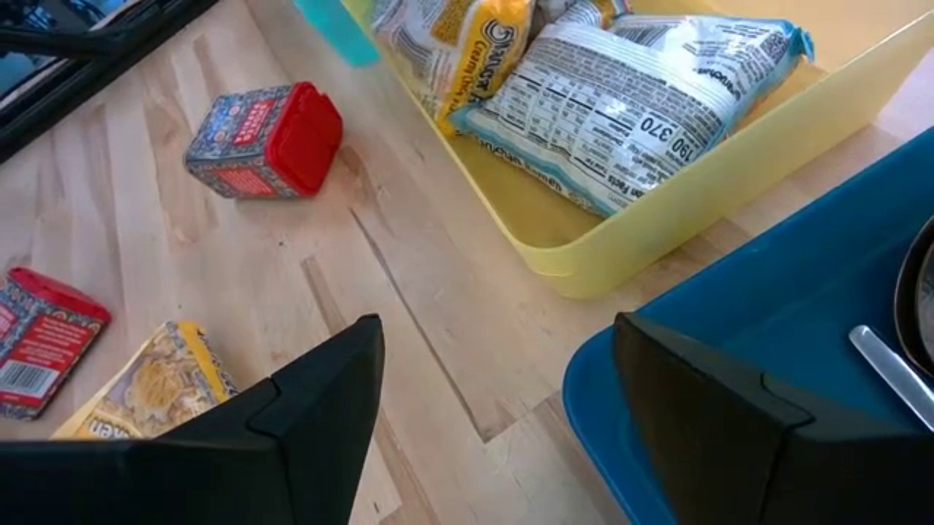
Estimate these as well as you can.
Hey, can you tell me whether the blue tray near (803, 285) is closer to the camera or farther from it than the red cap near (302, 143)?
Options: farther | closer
closer
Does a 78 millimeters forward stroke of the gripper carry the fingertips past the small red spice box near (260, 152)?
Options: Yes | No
No
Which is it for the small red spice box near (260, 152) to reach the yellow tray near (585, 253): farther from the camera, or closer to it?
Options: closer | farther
closer
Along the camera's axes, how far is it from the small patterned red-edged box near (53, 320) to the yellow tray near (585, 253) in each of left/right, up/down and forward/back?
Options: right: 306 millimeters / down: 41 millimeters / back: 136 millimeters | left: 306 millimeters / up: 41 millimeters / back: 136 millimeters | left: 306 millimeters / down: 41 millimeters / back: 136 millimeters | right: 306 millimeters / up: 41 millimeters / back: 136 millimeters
right: 306 millimeters / up: 41 millimeters / back: 136 millimeters
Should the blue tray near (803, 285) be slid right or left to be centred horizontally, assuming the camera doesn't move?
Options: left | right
left
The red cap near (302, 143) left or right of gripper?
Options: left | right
left
